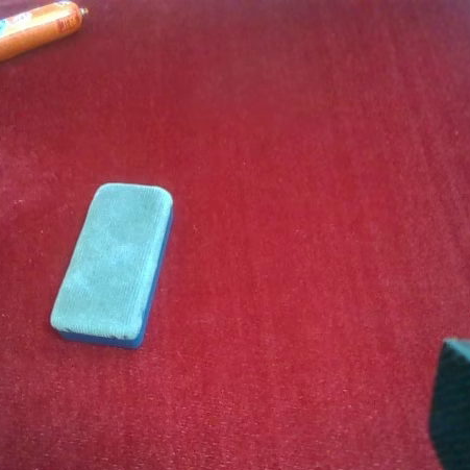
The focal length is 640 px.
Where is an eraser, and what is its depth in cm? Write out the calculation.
Location: (112, 264)
Edge pixels: (73, 252), (158, 274)
Size in the image = sqrt((158 - 73)^2 + (274 - 252)^2) = 88 px
Physical size: about 5.6 cm
Distance = focal length * physical size / size in the image = 640 * 5.6 / 88 = 40.7 cm
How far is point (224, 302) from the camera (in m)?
0.408
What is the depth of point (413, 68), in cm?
51.7
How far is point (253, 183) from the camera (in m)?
0.461
